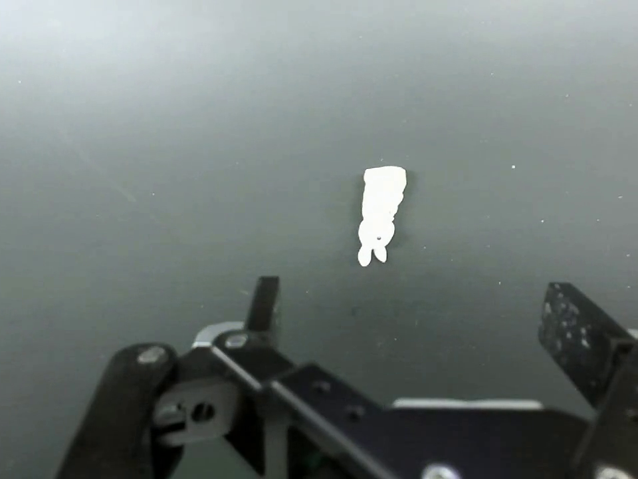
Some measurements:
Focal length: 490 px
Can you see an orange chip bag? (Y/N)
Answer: N
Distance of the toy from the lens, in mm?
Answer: 466
